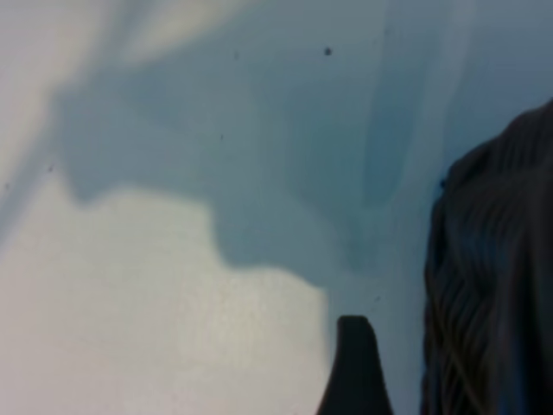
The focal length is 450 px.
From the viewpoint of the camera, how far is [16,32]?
10.4 cm

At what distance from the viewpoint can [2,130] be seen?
0.110 metres

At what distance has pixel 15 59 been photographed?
10.6 cm
